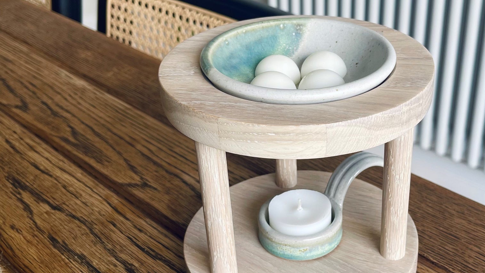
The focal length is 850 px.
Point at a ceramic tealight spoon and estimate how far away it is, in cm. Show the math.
Position in the image: (332, 230)
Opposite edges: (277, 256), (377, 155)
Size in pixels = √((377 − 277)² + (256 − 155)²) = 142 px
Physical size ≈ 8.7 cm
Depth = focal length × physical size / size in pixels = 850 × 8.7 / 142 = 52.1 cm
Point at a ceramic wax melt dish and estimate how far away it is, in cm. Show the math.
Position in the image: (296, 45)
Opposite edges: (200, 59), (394, 54)
Size in pixels = √((394 − 200)² + (59 − 54)²) = 194 px
Physical size ≈ 11.9 cm
Depth = focal length × physical size / size in pixels = 850 × 11.9 / 194 = 52.1 cm
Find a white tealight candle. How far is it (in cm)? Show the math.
Position in the image: (300, 212)
Opposite edges: (268, 213), (330, 211)
Size in pixels = √((330 − 268)² + (213 − 211)²) = 62 px
Physical size ≈ 3.8 cm
Depth = focal length × physical size / size in pixels = 850 × 3.8 / 62 = 52.1 cm
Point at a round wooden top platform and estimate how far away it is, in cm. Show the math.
Position in the image: (295, 121)
Opposite edges: (166, 109), (428, 103)
Size in pixels = √((428 − 166)² + (109 − 103)²) = 262 px
Physical size ≈ 13.6 cm
Depth = focal length × physical size / size in pixels = 850 × 13.6 / 262 = 44.1 cm
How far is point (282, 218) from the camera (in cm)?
51.5
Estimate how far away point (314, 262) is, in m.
0.51
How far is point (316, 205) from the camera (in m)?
0.52
